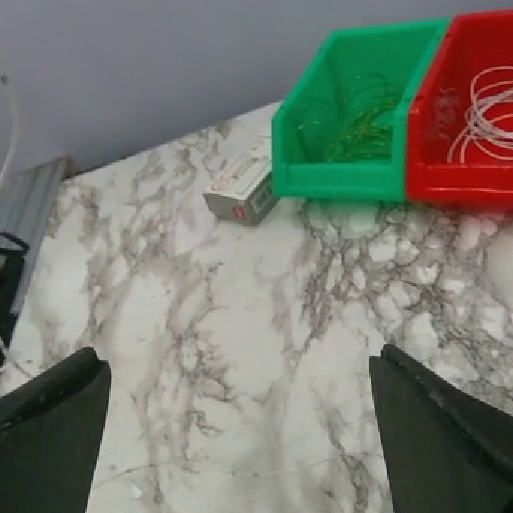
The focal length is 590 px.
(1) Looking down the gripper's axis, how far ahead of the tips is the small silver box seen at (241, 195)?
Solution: 32.0 cm
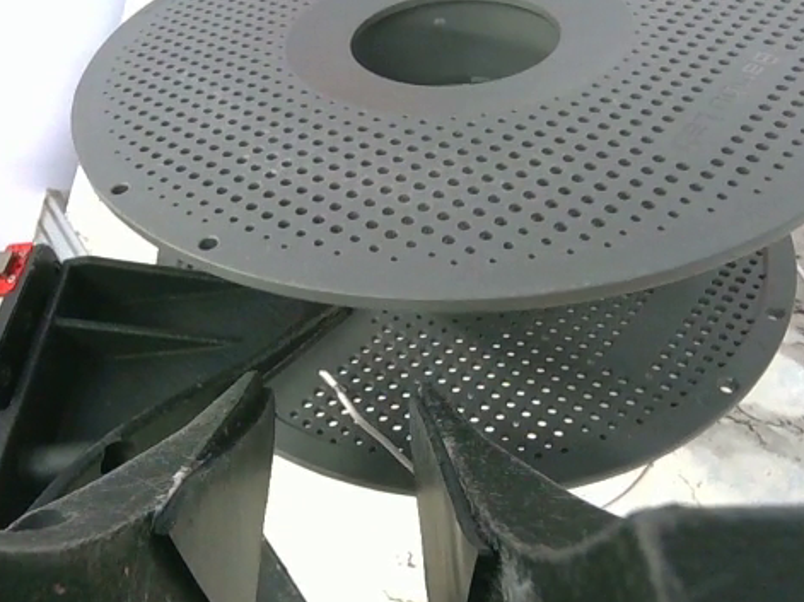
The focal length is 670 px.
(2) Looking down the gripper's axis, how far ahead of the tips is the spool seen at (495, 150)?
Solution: 3.3 cm
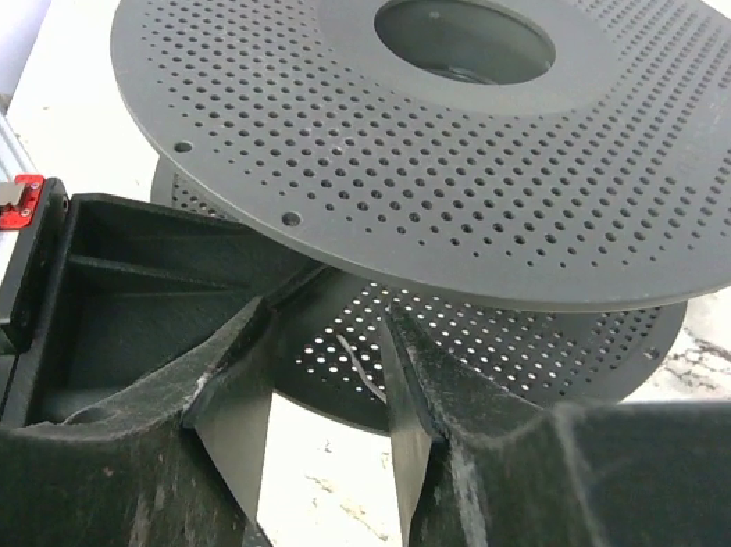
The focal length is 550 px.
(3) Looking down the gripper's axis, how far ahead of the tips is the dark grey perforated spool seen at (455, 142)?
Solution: 1.5 cm
